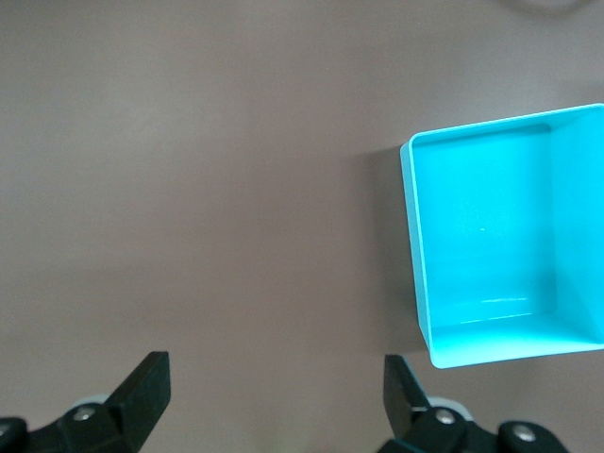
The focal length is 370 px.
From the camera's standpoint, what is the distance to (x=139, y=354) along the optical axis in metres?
0.620

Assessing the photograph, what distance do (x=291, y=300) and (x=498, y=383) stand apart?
376 millimetres

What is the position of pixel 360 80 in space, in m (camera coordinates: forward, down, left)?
(0.529, -0.214, -0.081)

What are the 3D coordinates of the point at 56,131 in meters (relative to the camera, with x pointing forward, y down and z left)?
(0.557, -0.149, 0.382)

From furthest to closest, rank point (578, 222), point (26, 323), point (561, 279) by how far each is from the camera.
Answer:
point (26, 323) > point (561, 279) > point (578, 222)

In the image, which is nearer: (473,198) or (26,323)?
(473,198)

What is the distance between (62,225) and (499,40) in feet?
2.360

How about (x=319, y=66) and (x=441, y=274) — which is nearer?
(x=319, y=66)

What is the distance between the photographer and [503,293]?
0.581 meters

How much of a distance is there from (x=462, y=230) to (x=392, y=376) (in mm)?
485

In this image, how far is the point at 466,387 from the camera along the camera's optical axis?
2.002 ft

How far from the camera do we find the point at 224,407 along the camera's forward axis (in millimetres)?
633

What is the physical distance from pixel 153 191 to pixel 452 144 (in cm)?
46.3

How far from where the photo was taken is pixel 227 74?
0.533 m

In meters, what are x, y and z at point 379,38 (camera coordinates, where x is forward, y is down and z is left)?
(0.517, -0.271, -0.108)

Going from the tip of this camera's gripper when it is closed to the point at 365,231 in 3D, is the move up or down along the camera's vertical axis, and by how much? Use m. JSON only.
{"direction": "up", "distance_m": 0.054}

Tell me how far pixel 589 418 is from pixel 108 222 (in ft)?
2.821

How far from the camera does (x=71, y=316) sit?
0.612 m

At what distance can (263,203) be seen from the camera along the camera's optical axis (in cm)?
56.6

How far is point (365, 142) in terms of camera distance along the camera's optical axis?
1.787 ft

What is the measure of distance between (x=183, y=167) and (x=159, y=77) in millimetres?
135

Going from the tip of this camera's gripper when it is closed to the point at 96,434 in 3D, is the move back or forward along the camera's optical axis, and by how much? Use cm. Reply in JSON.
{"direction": "back", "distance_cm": 6.8}

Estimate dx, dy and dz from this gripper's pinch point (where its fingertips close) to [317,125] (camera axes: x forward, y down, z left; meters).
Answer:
(0.379, -0.211, -0.031)

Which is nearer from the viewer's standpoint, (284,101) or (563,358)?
(284,101)

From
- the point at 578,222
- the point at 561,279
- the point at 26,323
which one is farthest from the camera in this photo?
the point at 26,323

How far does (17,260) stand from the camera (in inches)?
23.51

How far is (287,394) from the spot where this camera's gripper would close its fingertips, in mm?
514
